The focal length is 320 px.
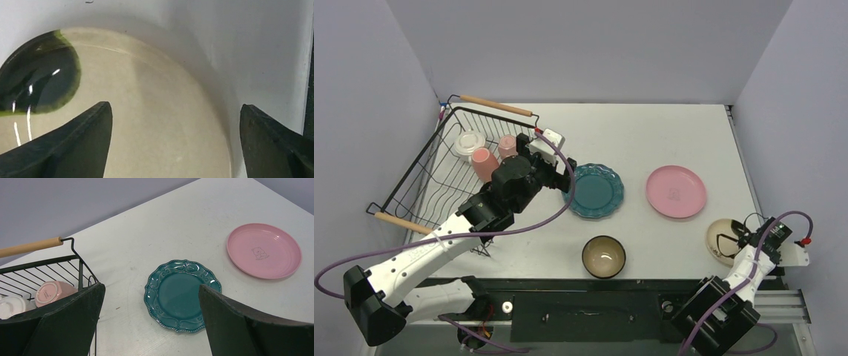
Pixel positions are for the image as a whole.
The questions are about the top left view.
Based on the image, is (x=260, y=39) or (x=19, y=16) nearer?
(x=260, y=39)

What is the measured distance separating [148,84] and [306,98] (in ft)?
0.28

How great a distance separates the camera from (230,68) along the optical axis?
0.537ft

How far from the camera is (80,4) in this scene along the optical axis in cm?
17.9

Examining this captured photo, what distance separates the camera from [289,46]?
151mm

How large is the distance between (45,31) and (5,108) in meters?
0.05

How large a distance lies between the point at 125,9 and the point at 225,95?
0.07 metres

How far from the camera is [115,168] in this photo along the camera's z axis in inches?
8.08

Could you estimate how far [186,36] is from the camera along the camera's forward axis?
0.17 m

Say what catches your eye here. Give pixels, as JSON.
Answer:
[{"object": "cream plate", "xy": [115, 115]}]

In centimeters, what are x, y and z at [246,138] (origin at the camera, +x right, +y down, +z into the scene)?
(3.8, 2.1, 13.2)

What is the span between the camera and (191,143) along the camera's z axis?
0.600ft

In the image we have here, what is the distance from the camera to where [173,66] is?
0.565ft

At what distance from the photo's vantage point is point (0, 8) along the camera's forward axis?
0.20 metres

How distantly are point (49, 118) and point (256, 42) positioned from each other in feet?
0.43

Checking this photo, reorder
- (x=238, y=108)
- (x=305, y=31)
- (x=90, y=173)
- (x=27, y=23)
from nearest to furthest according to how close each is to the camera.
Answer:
(x=90, y=173) → (x=305, y=31) → (x=238, y=108) → (x=27, y=23)

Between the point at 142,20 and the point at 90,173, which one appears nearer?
the point at 90,173

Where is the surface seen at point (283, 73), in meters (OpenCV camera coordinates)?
(0.064, -0.008, 0.156)
